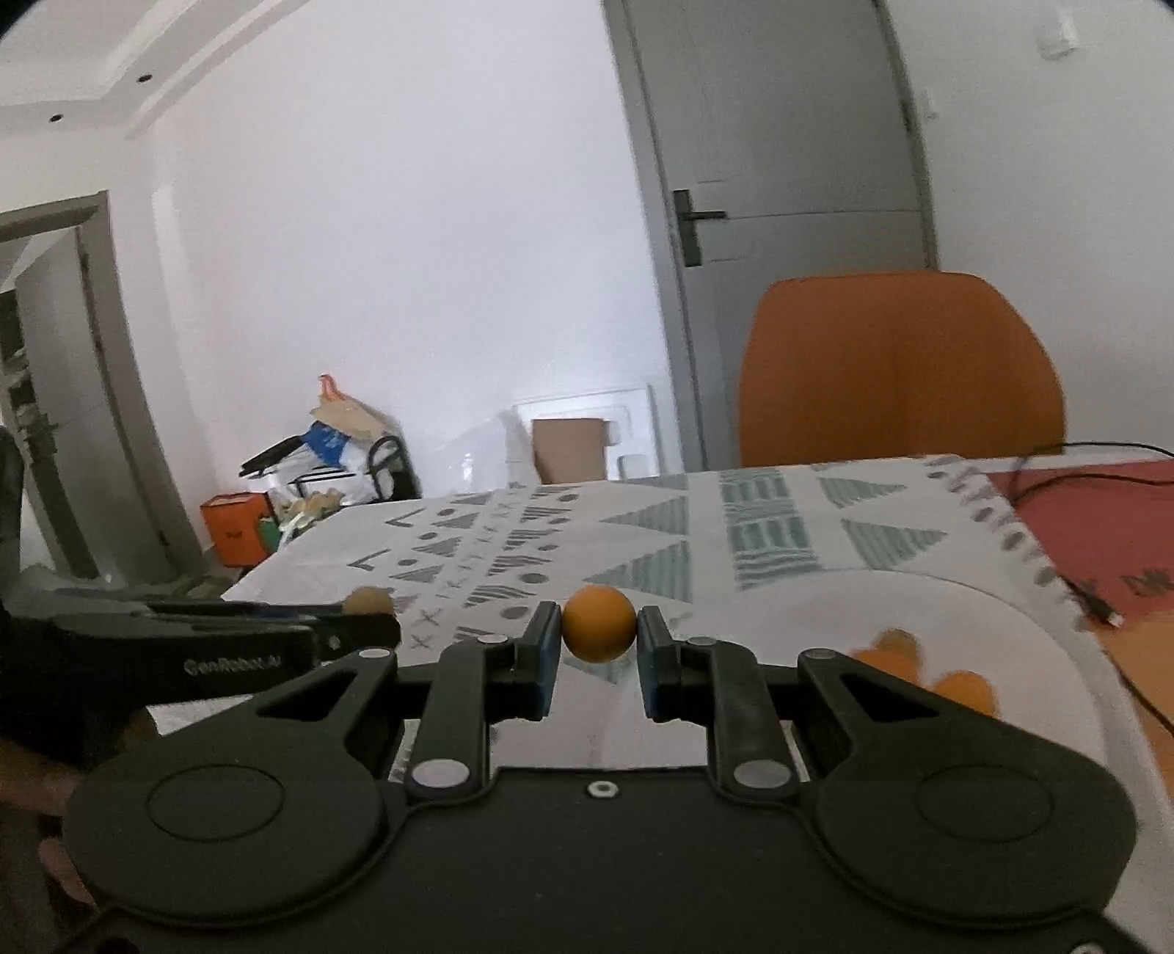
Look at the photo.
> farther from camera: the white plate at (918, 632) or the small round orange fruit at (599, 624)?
the white plate
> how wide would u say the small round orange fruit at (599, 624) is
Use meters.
0.017 m
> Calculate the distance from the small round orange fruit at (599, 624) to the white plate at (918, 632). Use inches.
7.7 in
